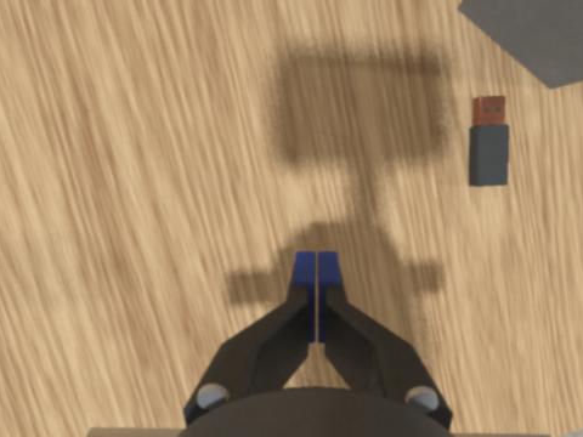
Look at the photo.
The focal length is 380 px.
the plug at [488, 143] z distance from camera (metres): 0.157
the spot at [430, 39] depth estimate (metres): 0.157
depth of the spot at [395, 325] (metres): 0.173
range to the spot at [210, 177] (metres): 0.156
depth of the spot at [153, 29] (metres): 0.147
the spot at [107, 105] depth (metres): 0.149
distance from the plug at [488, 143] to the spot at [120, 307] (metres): 0.168
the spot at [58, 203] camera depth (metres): 0.152
